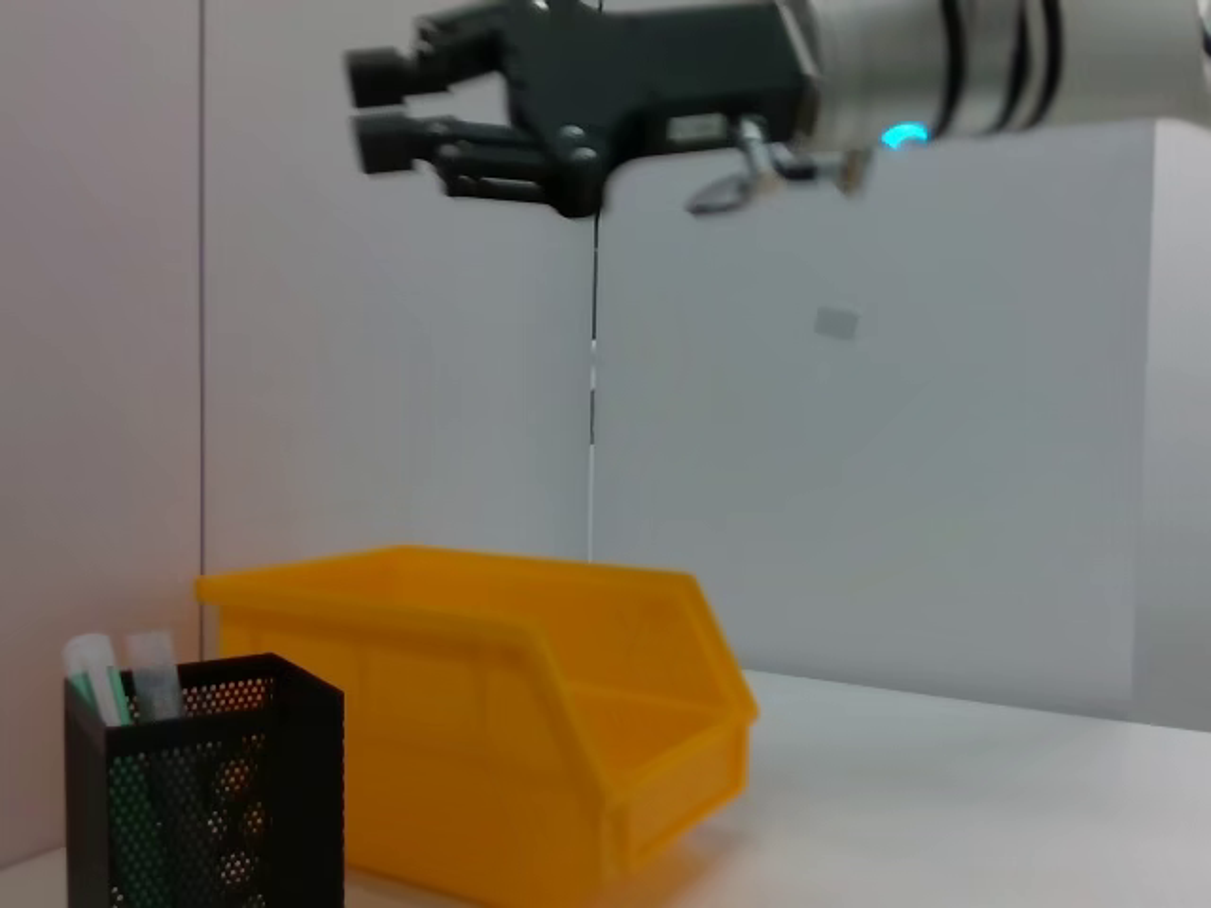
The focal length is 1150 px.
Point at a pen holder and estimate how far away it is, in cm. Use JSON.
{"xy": [212, 808], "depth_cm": 34.1}
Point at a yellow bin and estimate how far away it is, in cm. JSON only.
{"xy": [549, 714], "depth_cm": 41.9}
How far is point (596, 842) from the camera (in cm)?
41.4
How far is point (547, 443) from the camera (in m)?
0.863
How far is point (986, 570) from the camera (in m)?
0.788
